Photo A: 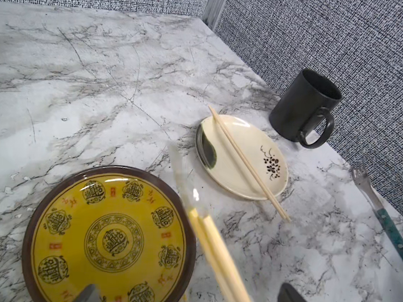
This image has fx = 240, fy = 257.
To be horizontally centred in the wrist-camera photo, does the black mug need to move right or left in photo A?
left

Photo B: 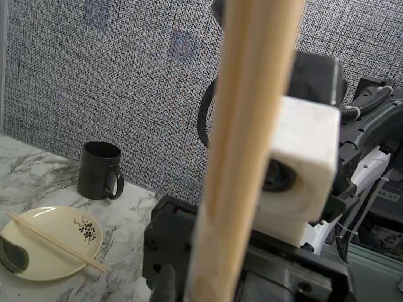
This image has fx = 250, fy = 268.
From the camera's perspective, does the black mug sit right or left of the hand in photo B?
left

